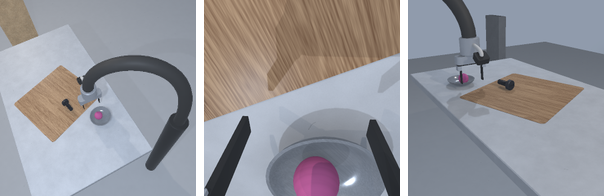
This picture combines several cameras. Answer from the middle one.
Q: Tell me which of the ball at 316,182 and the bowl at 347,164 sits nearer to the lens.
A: I'd say the ball.
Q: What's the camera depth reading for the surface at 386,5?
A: 106 millimetres.
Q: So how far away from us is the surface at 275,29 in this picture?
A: 117 millimetres, roughly.
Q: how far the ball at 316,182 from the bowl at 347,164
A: The distance is about 49 millimetres.
